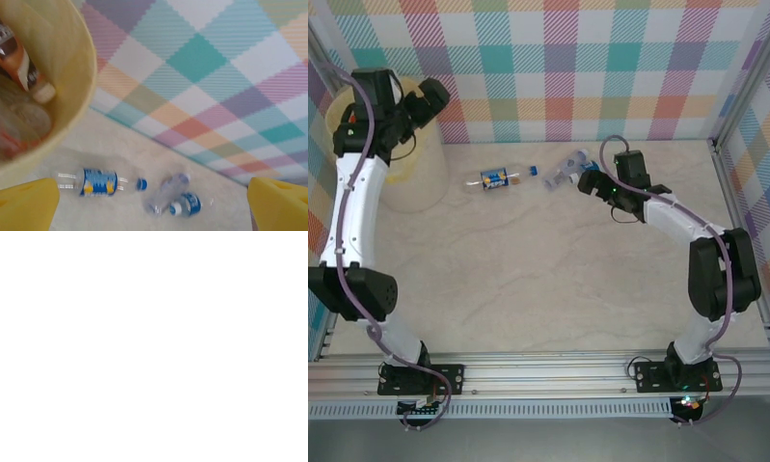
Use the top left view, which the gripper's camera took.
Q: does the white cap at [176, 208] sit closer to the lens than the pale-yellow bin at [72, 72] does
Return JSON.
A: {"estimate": false}
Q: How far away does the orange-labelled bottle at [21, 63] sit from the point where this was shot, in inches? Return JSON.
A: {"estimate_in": 9.8}
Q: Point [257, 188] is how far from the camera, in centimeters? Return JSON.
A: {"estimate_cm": 8.5}
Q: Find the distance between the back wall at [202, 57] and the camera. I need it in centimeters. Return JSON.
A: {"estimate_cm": 36.2}
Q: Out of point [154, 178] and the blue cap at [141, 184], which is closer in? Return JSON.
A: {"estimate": "blue cap at [141, 184]"}
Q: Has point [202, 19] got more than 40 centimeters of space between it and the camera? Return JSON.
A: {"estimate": false}
